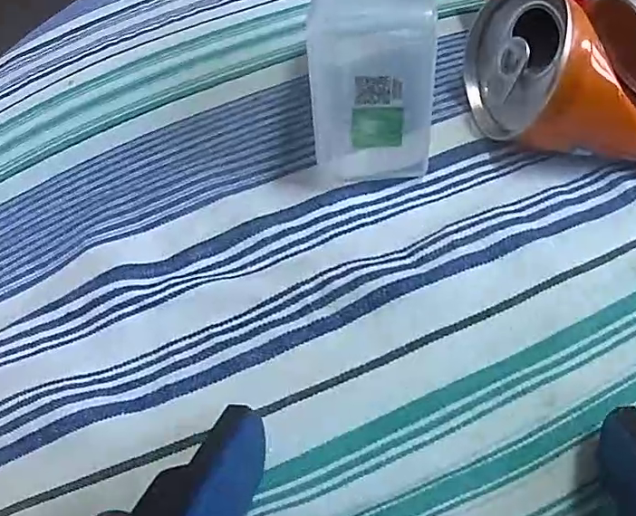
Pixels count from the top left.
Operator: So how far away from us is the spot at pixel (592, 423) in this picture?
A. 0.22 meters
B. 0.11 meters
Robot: B
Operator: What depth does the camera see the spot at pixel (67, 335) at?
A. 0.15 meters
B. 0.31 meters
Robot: A
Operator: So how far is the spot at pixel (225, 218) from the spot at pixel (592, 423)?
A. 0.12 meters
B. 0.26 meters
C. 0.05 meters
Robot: A
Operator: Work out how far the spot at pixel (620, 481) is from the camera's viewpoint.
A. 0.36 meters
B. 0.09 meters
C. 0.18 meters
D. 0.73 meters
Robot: B
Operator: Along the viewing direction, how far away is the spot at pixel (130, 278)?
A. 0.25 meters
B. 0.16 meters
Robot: B
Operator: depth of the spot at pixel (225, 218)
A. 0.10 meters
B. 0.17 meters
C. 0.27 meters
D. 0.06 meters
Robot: B
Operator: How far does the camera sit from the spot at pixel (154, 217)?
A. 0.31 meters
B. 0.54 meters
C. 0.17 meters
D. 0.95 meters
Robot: C
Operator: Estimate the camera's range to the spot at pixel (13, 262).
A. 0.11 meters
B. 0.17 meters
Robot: B
